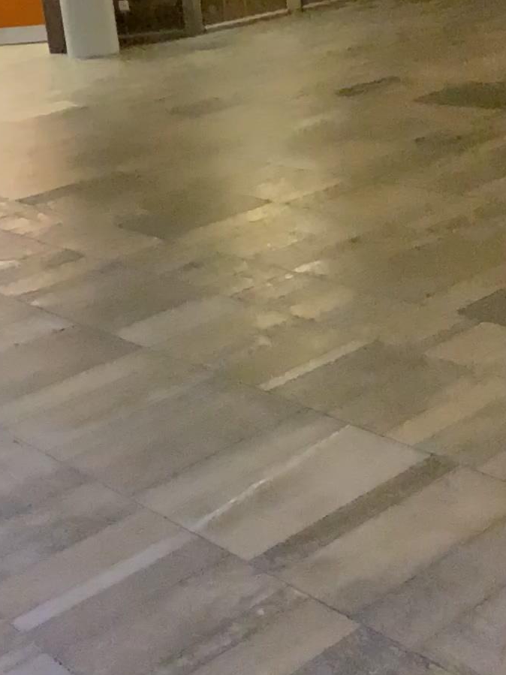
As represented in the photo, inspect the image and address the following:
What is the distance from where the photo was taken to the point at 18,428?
3221 mm

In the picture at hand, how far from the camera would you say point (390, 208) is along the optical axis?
4.72m

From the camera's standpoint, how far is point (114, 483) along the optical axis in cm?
288

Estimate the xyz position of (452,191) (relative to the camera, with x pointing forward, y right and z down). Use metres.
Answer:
(4.83, 0.81, -0.59)

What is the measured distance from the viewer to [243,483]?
2822 millimetres

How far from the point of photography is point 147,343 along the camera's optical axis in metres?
3.69

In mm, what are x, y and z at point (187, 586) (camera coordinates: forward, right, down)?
(2467, -134, 504)

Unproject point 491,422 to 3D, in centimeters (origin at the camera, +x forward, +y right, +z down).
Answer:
(300, 59, 21)

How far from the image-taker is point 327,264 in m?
4.21

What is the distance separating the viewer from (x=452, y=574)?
7.90 feet

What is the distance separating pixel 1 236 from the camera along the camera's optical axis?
4.92 m

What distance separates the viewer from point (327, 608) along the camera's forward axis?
2.35m
